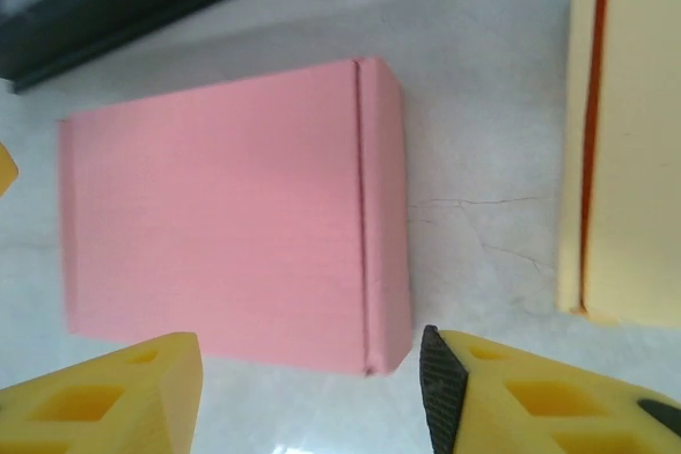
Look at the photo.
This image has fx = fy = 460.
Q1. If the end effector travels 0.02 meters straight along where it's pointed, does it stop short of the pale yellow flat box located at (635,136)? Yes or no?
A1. yes

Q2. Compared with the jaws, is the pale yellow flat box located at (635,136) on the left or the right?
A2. right

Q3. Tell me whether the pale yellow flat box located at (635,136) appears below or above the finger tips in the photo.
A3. above

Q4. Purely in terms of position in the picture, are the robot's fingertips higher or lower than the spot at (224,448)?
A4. higher

